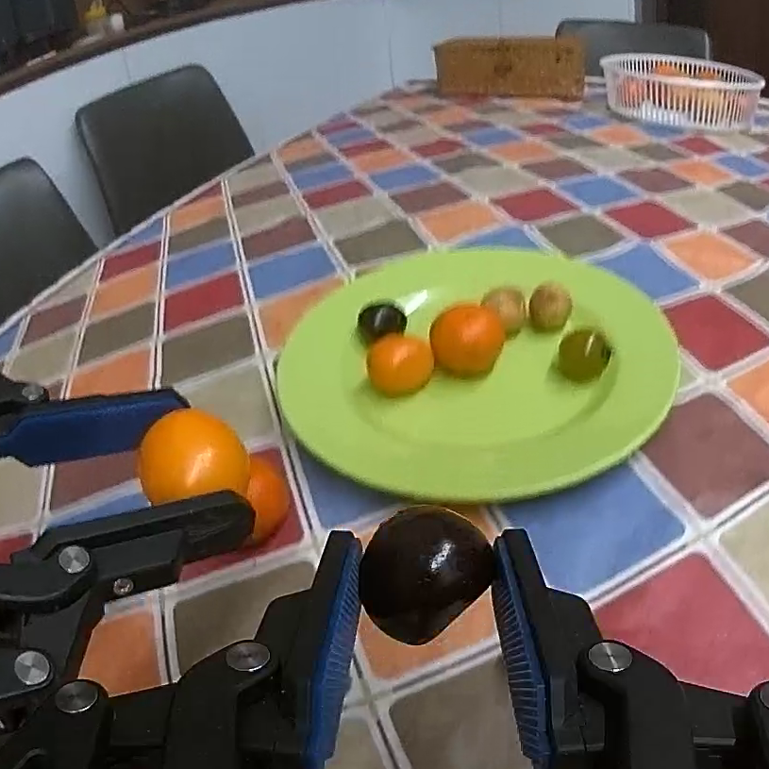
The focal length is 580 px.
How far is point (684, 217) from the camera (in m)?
0.467
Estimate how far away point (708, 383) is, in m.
0.298
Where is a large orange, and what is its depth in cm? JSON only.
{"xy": [190, 453], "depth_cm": 13.8}
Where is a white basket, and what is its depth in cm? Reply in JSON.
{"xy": [698, 94], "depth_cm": 68.1}
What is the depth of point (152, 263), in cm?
51.3
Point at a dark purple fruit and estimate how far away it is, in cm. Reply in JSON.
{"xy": [426, 567], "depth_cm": 11.2}
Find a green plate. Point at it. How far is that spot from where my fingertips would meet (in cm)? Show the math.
Where the fingertips would meet: at (431, 550), depth ≈ 12.9 cm
Green plate: at (520, 431), depth ≈ 28.1 cm
Ahead = object depth - fingertip depth = 28.1 - 12.9 = 15.2 cm
Right of the fingertips ≈ 4.4 cm
Down from the fingertips ≈ -1.6 cm
Distance = sqrt(ahead^2 + right^2 + down^2) = sqrt(15.2^2 + 4.4^2 + (-1.6)^2) = 15.9 cm
